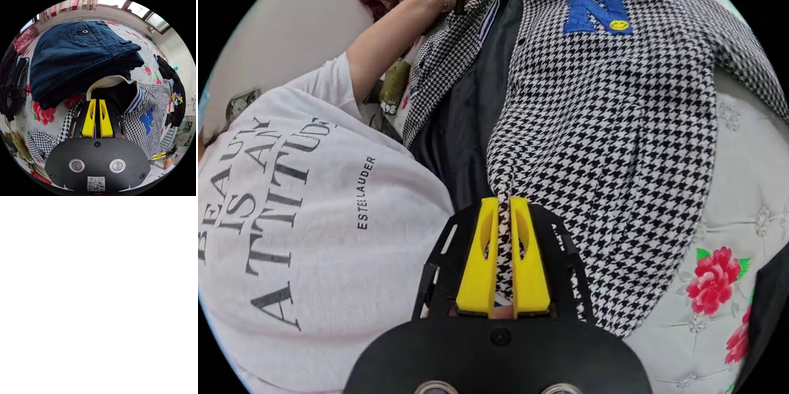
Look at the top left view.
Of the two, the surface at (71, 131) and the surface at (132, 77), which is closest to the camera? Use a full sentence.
In the comparison between the surface at (71, 131) and the surface at (132, 77), the closer to the camera is the surface at (71, 131).
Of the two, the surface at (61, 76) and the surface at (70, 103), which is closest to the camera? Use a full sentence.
In the comparison between the surface at (61, 76) and the surface at (70, 103), the closer to the camera is the surface at (61, 76).
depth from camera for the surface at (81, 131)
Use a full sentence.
The estimated depth of the surface at (81, 131) from the camera is 62 millimeters.
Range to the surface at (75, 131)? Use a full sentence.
The camera sees the surface at (75, 131) at a depth of 61 millimeters.
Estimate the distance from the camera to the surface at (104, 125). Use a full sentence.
Measured from the camera, the surface at (104, 125) is 72 millimeters away.
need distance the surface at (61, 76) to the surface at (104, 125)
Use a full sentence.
The surface at (61, 76) and the surface at (104, 125) sit about 95 millimeters from each other.
